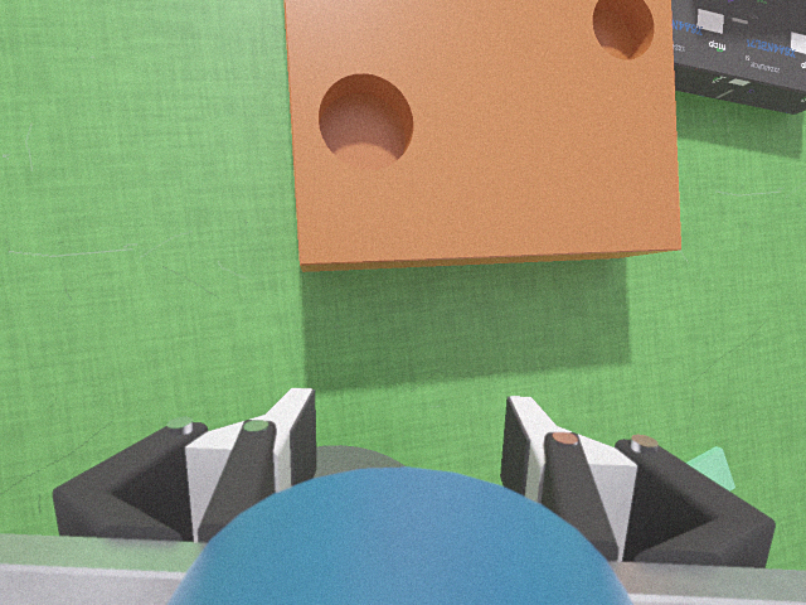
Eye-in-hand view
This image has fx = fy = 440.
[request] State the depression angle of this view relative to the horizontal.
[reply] around 79°
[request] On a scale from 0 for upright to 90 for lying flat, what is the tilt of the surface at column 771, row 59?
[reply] around 90°
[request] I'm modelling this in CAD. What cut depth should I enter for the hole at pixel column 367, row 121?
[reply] around 0.6 inches
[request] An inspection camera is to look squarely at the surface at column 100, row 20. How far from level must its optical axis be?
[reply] around 90°
